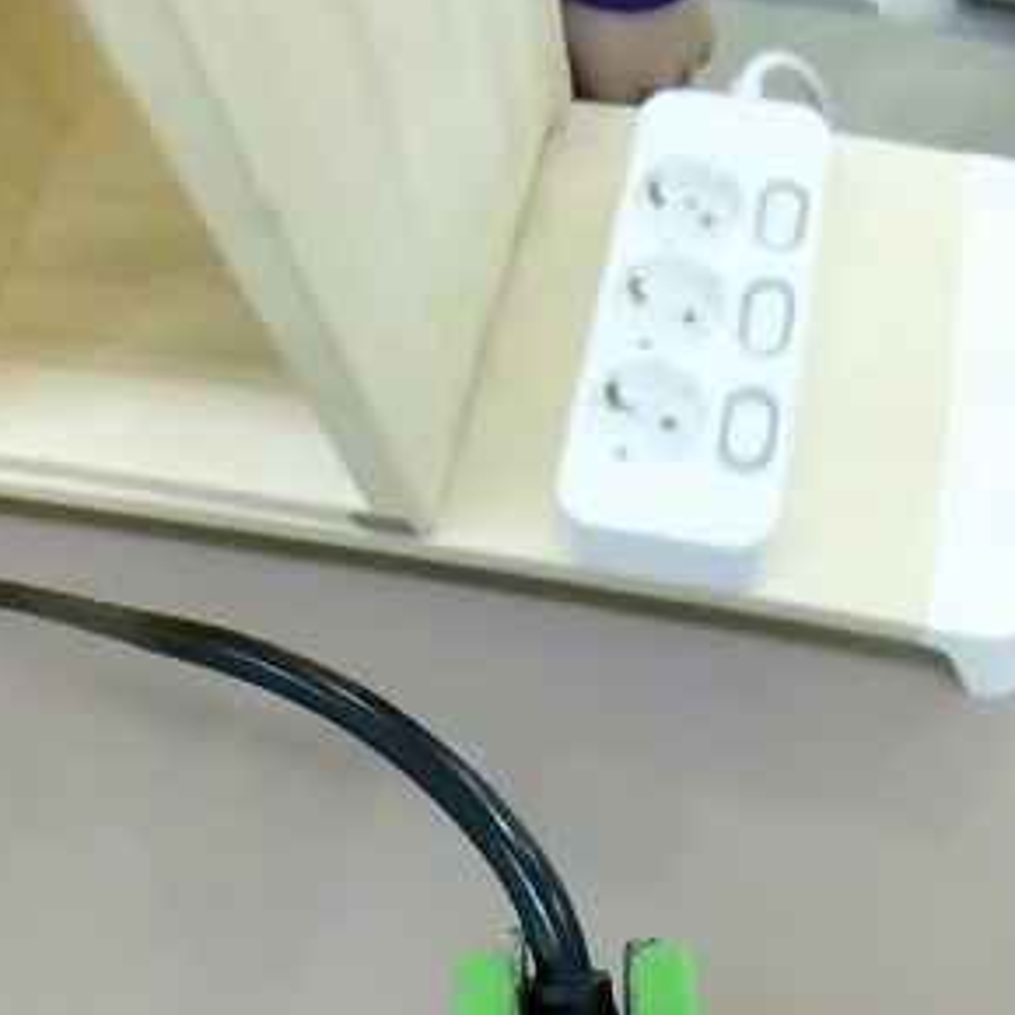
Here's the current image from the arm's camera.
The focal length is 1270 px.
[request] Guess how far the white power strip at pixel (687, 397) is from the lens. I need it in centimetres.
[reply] 38.7
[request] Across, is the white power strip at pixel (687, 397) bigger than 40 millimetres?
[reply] Yes
